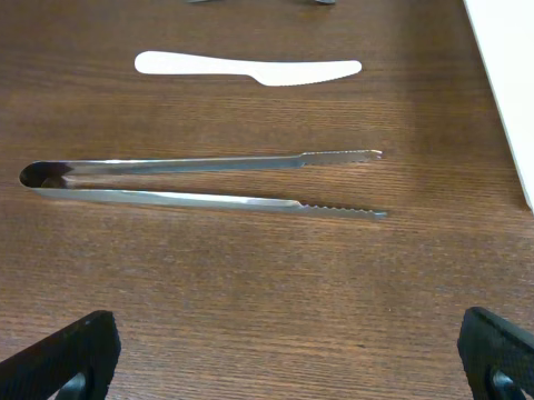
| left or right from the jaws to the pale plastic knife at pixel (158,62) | left |
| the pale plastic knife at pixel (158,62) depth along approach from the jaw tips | 23.4 cm |
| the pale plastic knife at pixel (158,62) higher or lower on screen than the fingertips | higher |
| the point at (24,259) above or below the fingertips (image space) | above |
